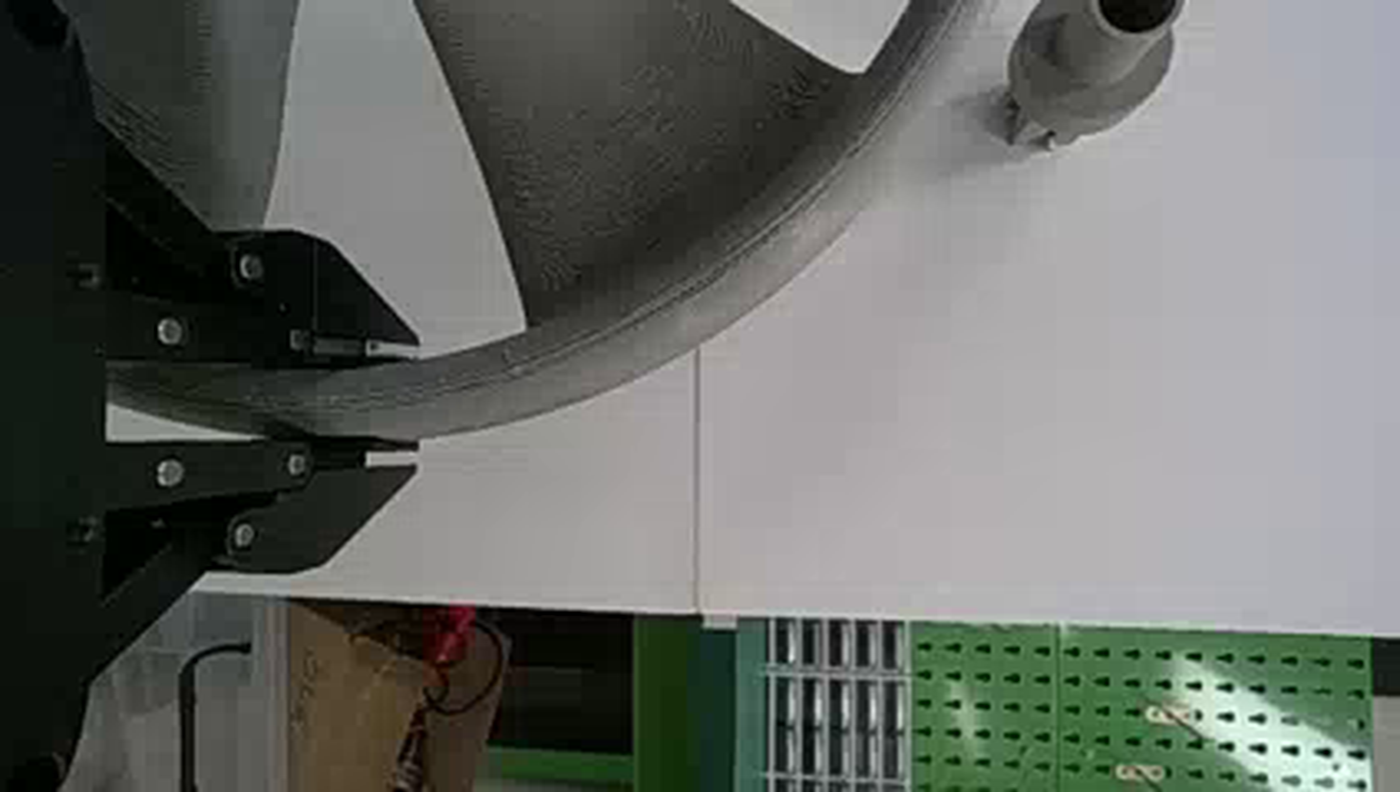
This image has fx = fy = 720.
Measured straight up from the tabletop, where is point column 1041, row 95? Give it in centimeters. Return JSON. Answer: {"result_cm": 7.5}
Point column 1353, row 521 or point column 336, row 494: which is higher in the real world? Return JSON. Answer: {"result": "point column 336, row 494"}
